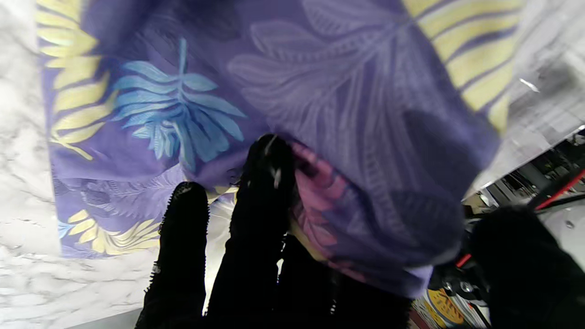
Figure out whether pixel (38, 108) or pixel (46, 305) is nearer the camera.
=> Pixel (38, 108) is nearer the lens.
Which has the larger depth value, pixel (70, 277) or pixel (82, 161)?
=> It's pixel (70, 277).
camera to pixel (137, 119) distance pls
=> Somewhere near 11.0 centimetres.
